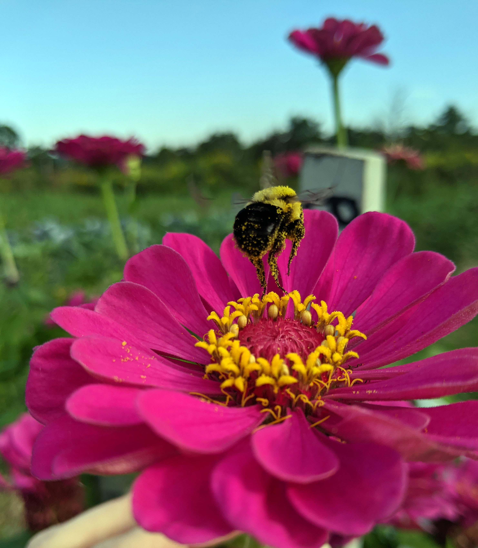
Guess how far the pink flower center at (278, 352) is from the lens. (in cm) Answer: 11.3
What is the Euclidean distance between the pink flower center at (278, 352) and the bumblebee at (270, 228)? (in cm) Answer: 2.3
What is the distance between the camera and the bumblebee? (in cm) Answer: 11.6
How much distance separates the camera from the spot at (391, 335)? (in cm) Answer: 11.8
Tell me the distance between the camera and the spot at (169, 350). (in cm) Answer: 11.6
